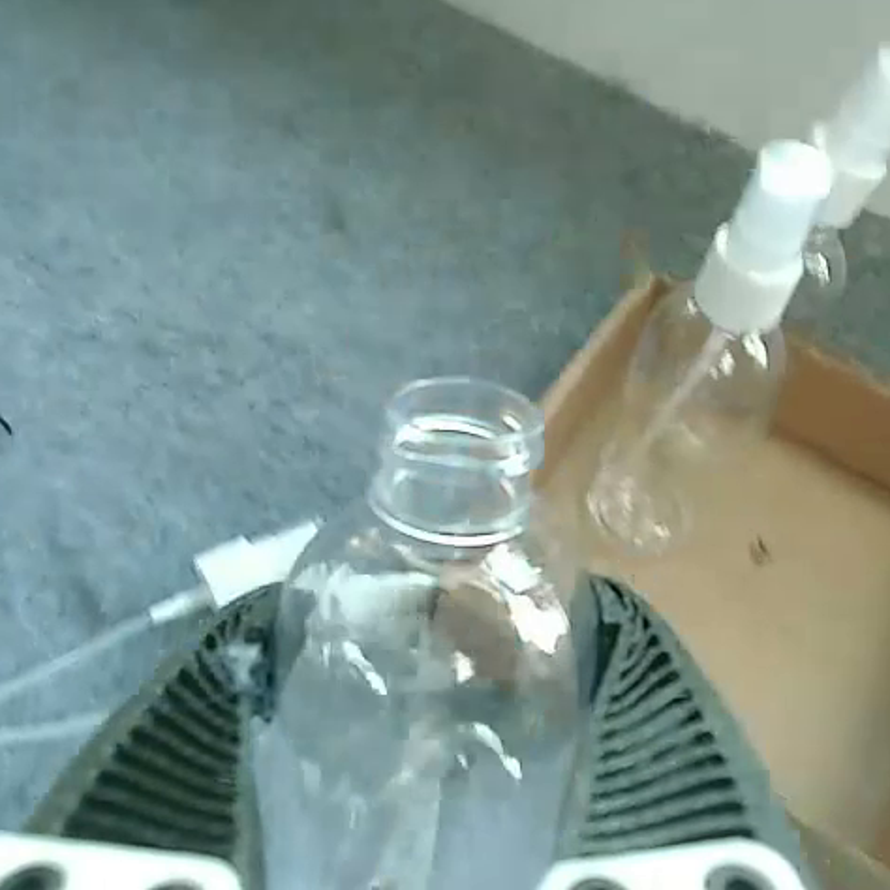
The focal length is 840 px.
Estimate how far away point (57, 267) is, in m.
0.343
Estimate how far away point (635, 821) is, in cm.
8.3
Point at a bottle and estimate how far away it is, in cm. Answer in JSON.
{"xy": [705, 378], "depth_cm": 23.9}
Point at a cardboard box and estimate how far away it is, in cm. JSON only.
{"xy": [866, 646], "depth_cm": 27.7}
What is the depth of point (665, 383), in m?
0.254
